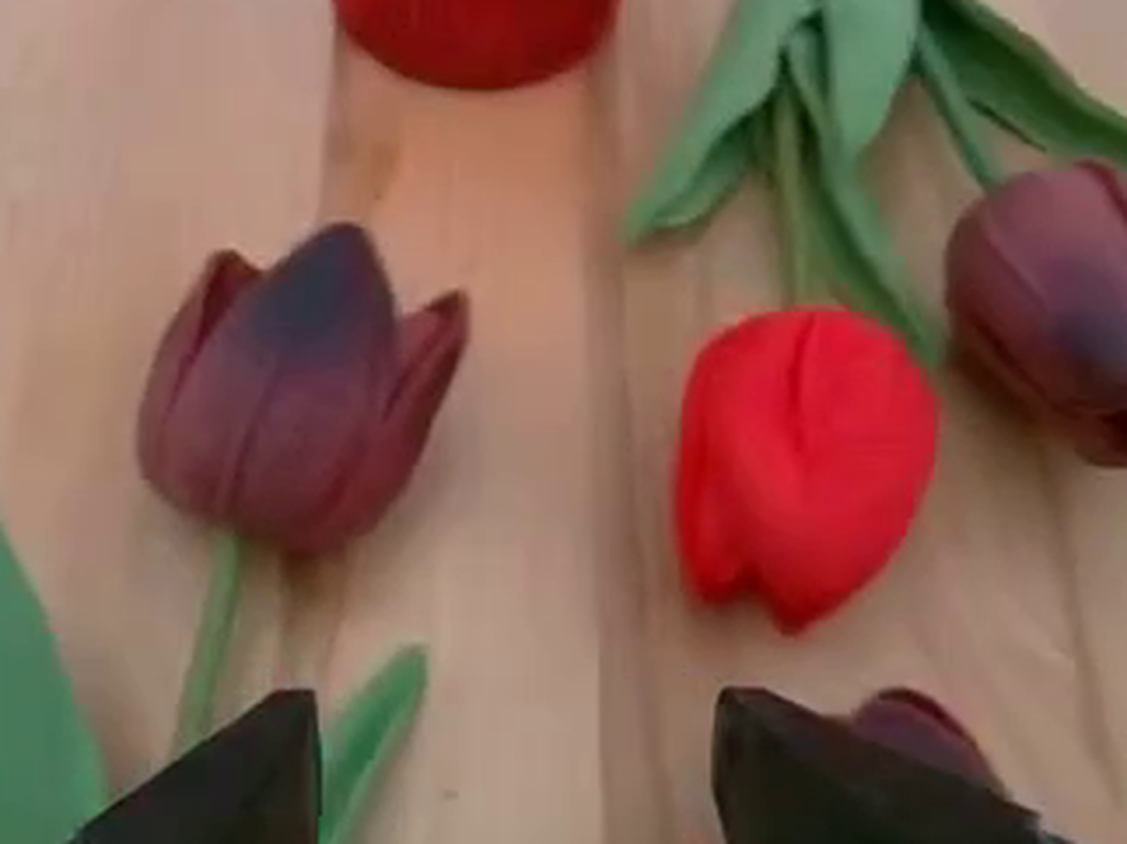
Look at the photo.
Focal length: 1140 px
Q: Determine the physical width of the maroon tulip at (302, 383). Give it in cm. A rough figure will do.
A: ~4 centimetres
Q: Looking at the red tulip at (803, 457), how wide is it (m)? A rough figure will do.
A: ~0.03 metres
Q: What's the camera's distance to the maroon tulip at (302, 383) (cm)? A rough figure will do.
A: ~16 centimetres
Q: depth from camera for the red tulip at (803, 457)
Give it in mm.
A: ~152 millimetres
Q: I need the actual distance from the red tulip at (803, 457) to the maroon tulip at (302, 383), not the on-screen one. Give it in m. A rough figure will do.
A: ~0.07 metres
